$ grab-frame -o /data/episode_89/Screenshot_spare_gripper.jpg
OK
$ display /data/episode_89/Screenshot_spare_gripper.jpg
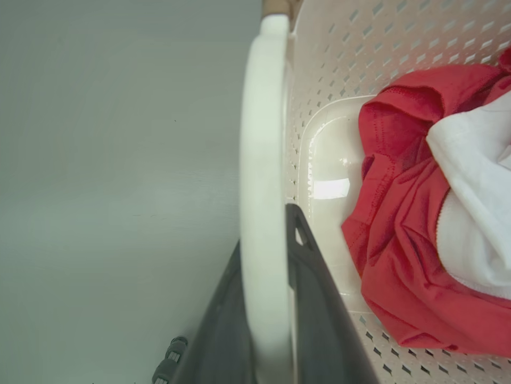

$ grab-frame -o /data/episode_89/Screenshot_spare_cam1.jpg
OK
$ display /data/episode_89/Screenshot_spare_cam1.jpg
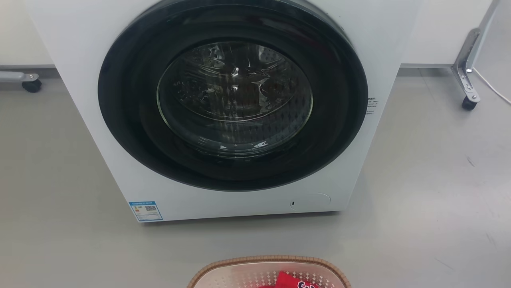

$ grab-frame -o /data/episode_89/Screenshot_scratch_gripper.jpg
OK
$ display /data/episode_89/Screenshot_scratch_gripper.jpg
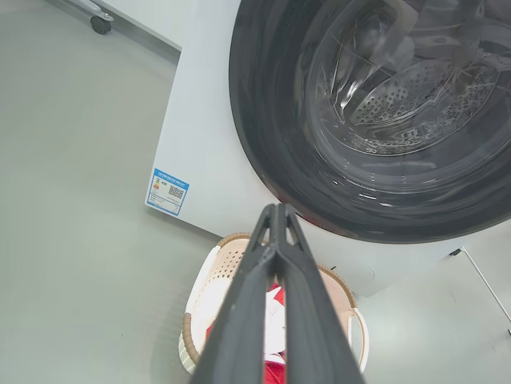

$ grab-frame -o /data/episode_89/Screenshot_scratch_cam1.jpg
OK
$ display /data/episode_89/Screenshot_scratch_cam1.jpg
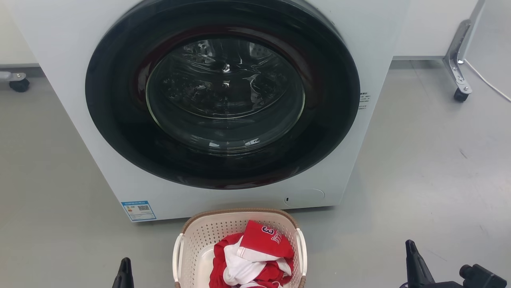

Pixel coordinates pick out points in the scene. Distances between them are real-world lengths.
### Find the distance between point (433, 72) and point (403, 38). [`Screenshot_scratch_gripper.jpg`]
about 6.5cm

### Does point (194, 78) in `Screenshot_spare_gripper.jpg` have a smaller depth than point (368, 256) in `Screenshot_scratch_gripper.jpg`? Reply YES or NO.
YES

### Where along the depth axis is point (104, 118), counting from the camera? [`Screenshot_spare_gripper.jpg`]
about 34.8cm

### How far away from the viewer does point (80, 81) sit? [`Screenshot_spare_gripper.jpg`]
about 34.4cm

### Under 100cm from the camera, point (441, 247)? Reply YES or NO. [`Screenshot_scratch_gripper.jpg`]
YES

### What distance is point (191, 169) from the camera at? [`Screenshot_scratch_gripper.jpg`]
about 47.1cm

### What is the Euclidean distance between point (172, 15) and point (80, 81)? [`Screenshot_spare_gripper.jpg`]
about 14.7cm

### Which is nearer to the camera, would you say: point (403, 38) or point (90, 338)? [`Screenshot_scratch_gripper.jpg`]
point (403, 38)

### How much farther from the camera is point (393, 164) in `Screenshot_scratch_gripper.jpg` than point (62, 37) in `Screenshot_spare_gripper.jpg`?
7.8cm

